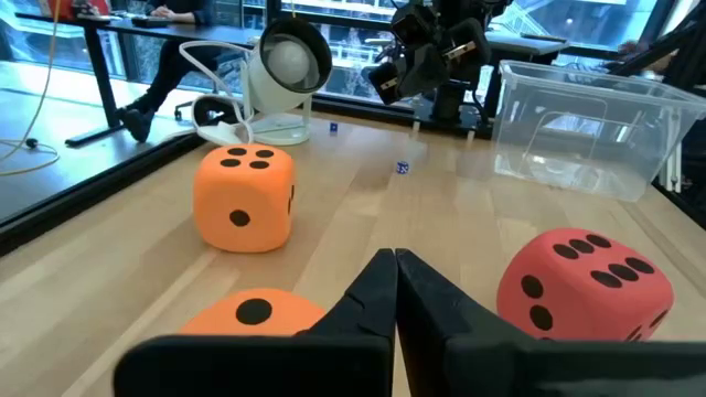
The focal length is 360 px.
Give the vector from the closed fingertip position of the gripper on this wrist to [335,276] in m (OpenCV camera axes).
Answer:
(-0.032, 0.059, 0.271)

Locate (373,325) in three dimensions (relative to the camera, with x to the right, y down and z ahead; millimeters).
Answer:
(3, 21, 62)

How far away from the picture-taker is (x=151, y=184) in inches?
19.69

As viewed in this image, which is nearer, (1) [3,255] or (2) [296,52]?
(1) [3,255]

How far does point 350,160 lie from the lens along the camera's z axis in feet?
2.09

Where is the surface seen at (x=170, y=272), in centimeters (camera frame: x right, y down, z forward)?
(-18.8, 7.1, 35.7)

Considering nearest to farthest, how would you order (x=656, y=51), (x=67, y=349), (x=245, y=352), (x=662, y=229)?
(x=245, y=352), (x=67, y=349), (x=662, y=229), (x=656, y=51)

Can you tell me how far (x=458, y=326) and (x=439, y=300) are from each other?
0.01 metres

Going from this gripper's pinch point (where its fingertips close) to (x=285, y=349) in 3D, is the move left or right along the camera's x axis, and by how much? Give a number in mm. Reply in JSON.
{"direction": "left", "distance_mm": 17}

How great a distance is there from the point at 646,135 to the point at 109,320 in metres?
0.77

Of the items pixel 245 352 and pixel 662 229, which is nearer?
pixel 245 352

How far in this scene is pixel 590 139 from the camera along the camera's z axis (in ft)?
1.98

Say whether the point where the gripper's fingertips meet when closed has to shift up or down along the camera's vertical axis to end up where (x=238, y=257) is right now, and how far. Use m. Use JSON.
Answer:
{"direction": "down", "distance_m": 0.041}

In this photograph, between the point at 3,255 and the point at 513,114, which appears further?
the point at 513,114

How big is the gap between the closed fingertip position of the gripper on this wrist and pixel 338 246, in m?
0.32

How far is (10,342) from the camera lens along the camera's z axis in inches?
10.88

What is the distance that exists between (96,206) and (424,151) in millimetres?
537

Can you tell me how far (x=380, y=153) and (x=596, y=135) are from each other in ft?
1.21

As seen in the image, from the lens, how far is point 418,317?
0.07 m

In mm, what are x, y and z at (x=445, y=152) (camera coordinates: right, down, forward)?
(177, -101, 715)

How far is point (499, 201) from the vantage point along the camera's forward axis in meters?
0.57

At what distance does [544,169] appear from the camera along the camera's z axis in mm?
650

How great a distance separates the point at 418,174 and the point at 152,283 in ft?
1.39

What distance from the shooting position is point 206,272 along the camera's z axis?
0.36 meters

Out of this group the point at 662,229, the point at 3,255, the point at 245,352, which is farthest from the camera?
the point at 662,229

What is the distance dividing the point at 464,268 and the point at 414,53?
0.31m

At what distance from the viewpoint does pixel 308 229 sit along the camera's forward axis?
447 millimetres
